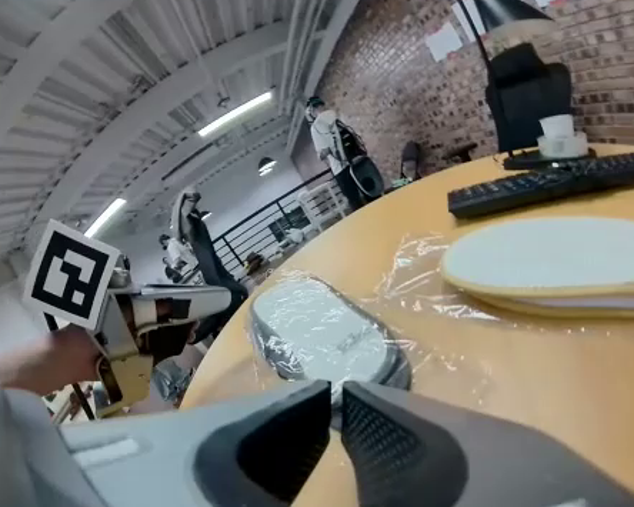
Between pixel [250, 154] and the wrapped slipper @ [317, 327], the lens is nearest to the wrapped slipper @ [317, 327].
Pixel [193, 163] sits 436 centimeters from the camera.
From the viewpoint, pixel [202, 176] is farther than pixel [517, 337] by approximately 463 centimeters.
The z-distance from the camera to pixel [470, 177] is 44 centimeters.
